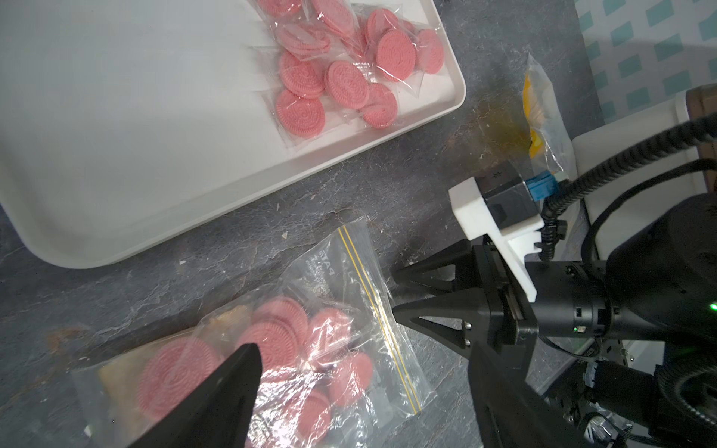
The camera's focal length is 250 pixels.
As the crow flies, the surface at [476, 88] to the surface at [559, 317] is two hundred ninety millimetres.
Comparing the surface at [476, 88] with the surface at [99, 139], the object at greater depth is the surface at [476, 88].
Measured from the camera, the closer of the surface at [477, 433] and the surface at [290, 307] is the surface at [290, 307].
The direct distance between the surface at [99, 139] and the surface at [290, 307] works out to one hundred seventy-two millimetres.
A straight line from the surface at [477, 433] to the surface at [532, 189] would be two hundred eighty millimetres long.
